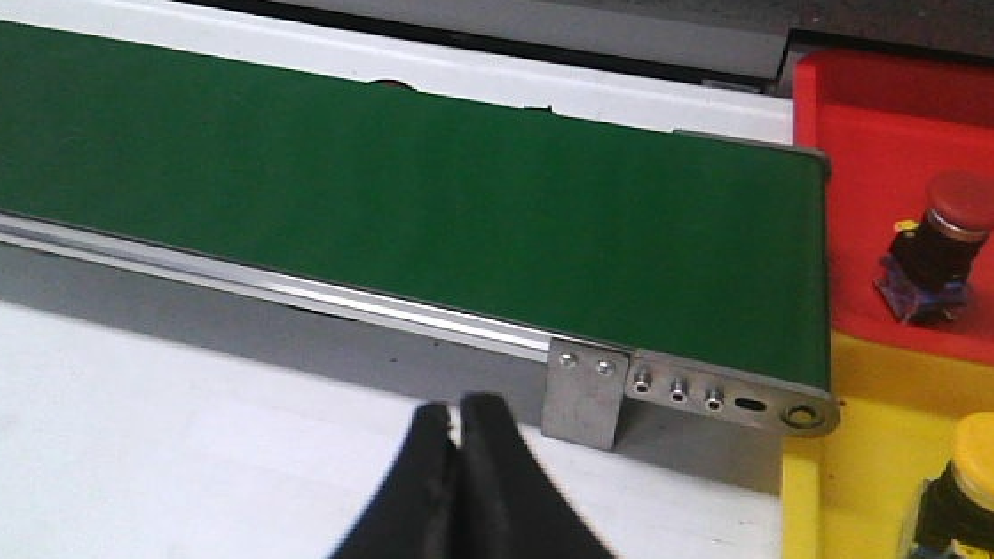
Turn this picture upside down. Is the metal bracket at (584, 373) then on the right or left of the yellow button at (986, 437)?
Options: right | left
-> right
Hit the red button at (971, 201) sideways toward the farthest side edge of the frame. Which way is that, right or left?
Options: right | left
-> left
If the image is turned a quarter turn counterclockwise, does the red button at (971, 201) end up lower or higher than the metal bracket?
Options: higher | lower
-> higher
